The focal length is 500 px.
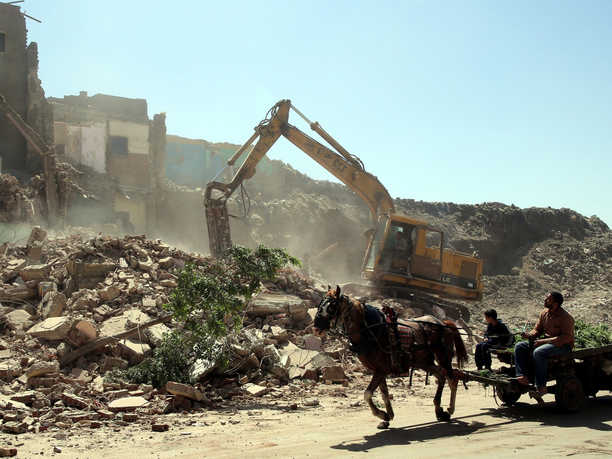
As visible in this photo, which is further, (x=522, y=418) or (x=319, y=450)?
(x=522, y=418)

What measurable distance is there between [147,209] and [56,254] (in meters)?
19.9

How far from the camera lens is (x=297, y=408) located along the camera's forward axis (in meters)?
7.60

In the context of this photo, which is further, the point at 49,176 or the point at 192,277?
the point at 49,176

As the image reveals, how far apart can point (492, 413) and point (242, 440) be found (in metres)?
3.82

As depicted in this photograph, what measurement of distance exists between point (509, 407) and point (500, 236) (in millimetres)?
27755

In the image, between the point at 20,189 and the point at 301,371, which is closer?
the point at 301,371

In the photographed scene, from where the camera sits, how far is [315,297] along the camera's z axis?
12.8m

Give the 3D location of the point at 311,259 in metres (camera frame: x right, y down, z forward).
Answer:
(0.30, 1.66, 28.31)

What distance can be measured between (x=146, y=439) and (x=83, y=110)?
109ft

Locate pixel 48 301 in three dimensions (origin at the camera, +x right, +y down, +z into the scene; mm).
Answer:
(-5224, 1462, 10124)

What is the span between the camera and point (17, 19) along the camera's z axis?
93.4ft

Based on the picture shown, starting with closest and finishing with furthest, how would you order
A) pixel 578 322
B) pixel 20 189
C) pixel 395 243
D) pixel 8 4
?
pixel 578 322, pixel 395 243, pixel 20 189, pixel 8 4

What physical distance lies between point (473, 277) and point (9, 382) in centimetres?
1390

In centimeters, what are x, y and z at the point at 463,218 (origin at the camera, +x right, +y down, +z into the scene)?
(1048, -72, 3392)

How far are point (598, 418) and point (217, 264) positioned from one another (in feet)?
21.4

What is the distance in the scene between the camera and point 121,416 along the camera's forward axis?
264 inches

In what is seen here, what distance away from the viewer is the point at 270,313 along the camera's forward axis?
37.7ft

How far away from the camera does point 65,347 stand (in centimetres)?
865

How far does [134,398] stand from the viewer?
7.29 meters

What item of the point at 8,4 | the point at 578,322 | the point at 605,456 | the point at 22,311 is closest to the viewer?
the point at 605,456

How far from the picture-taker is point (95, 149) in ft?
106

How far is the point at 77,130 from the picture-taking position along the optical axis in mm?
31911
